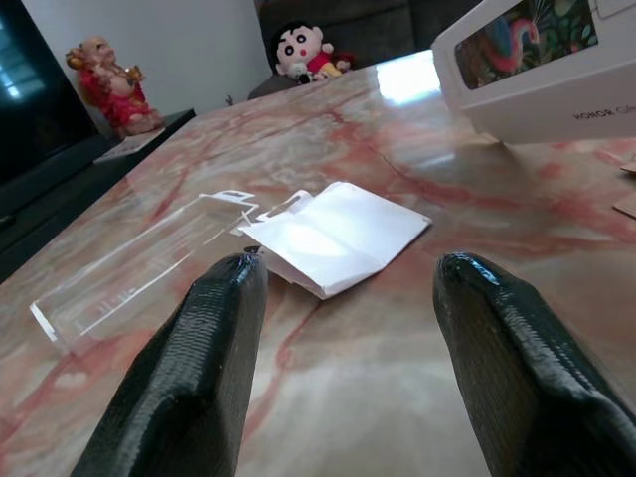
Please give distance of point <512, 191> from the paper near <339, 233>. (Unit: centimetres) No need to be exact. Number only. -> 12
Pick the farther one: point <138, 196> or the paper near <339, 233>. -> point <138, 196>
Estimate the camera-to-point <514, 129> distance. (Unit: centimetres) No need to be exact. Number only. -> 29
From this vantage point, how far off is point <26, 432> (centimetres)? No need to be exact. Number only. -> 22
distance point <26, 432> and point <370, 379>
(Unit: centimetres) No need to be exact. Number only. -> 20
